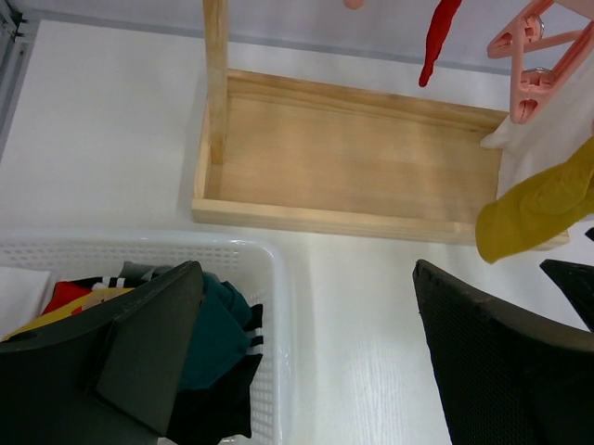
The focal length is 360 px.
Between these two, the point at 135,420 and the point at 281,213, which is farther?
the point at 281,213

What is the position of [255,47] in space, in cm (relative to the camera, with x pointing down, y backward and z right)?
(-31.3, -64.4, -8.2)

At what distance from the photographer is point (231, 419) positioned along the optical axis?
39.6cm

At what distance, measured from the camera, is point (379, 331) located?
0.502 meters

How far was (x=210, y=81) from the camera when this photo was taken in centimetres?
37.9

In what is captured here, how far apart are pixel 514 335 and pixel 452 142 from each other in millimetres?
633

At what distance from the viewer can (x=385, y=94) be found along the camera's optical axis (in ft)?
1.930

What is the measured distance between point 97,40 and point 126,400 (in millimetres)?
667

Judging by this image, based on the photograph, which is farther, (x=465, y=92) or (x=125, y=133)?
(x=465, y=92)

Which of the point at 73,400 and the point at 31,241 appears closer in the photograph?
the point at 73,400

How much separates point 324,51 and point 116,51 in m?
0.358

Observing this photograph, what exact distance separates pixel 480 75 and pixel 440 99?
0.126 m

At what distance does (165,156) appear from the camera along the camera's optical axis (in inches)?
21.05

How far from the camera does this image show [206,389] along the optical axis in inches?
15.68

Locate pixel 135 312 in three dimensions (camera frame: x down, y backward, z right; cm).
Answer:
(2.4, -9.6, -4.4)

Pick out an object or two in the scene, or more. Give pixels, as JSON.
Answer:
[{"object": "red sock", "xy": [438, 38]}]

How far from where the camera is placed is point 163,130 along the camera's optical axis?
0.549m

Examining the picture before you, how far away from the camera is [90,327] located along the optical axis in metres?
0.081
